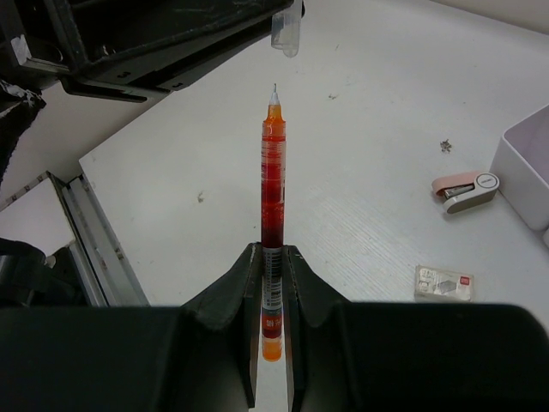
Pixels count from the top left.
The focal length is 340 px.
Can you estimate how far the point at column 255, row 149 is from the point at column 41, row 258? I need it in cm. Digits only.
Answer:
32.6
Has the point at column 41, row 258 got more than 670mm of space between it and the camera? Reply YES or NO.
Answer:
NO
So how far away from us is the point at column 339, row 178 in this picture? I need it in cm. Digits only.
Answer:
46.8
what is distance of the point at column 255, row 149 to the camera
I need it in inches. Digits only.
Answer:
21.4
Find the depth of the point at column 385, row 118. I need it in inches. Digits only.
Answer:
19.8
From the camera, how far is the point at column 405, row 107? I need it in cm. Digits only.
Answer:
50.3
